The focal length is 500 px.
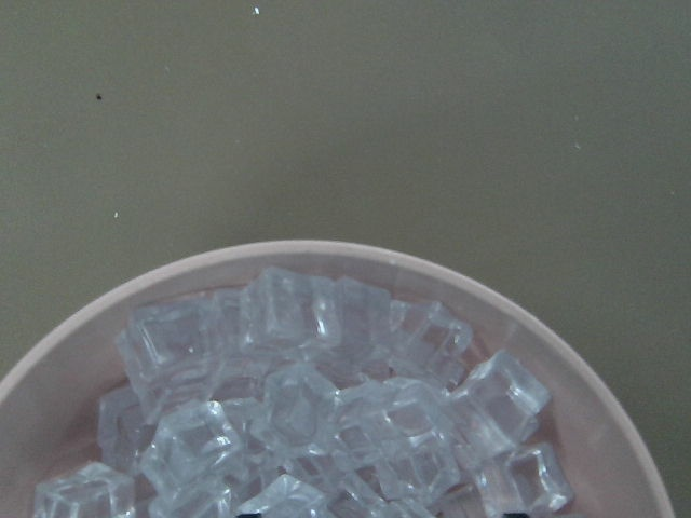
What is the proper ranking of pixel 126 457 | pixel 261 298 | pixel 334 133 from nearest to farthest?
pixel 261 298
pixel 126 457
pixel 334 133

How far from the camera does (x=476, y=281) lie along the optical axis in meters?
0.23

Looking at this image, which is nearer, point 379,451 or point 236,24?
point 379,451

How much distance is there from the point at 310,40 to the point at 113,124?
9.6cm

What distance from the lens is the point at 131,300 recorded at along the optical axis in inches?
5.18

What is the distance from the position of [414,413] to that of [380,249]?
0.273 ft

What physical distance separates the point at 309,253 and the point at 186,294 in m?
0.04

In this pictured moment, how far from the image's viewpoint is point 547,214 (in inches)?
8.97

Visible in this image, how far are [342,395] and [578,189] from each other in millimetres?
149

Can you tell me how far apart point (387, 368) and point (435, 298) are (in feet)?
0.09

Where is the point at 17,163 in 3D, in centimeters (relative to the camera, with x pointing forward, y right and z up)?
(22.2, -14.6, 4.4)

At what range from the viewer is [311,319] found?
0.14 meters

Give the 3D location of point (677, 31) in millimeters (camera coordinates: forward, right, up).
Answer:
(233, 155, 108)

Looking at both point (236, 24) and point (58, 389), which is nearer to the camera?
point (58, 389)

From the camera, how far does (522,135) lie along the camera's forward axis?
229 millimetres

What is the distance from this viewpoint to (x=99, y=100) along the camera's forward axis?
22.4 cm

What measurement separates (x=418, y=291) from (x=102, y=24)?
0.19m

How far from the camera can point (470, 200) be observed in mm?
227

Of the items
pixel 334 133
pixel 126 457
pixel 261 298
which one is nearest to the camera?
pixel 261 298

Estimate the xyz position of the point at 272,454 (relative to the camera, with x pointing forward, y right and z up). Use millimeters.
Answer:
(155, -23, -60)

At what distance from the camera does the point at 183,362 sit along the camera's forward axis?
0.466 feet

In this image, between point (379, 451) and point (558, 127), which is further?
point (558, 127)

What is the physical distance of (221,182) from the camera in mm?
224
